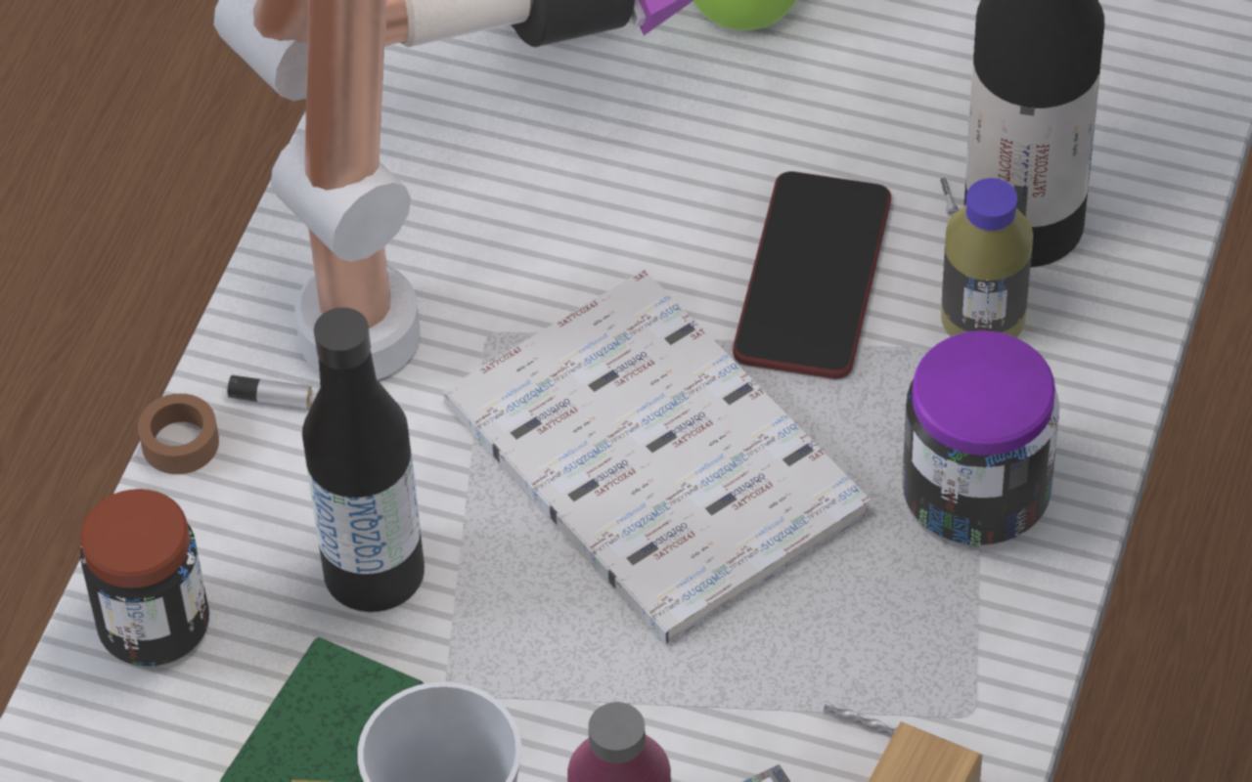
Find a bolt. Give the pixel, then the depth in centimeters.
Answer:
(947,194), 249.8 centimeters

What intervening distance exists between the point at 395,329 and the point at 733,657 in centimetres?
29.8

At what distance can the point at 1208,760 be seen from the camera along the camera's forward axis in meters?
3.049

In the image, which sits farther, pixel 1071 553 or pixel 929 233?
pixel 929 233

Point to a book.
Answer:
(656, 455)

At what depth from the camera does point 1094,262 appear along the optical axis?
2.469 metres

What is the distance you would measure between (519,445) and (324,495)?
0.574 feet

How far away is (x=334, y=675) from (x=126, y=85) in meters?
1.344

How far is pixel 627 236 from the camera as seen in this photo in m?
2.492

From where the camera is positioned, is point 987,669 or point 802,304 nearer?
point 987,669

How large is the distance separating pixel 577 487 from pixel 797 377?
0.527 feet

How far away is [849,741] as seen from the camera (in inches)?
89.08

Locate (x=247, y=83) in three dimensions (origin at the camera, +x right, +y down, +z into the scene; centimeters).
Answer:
(-33.3, -27.1, 349.5)

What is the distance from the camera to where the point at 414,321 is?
2.418 meters

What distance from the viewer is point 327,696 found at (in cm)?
224.6

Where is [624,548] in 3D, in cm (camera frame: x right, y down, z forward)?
(-0.1, 9.3, 233.1)

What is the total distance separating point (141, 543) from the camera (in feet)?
7.356

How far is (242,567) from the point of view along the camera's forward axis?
234.7cm

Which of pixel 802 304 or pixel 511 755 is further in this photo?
pixel 802 304
